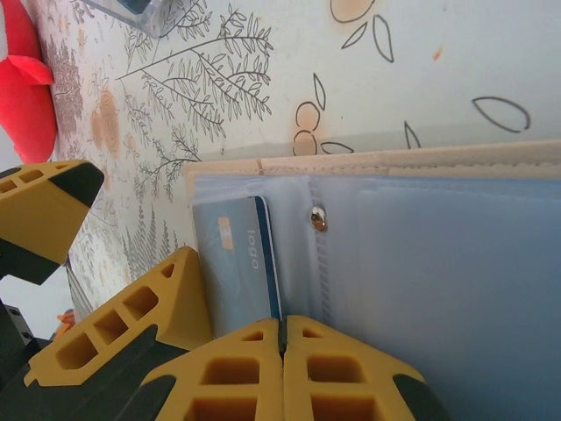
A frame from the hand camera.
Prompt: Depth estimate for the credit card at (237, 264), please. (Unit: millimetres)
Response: 116

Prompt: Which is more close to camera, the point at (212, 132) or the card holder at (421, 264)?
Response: card holder at (421, 264)

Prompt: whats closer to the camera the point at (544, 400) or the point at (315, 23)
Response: point at (544, 400)

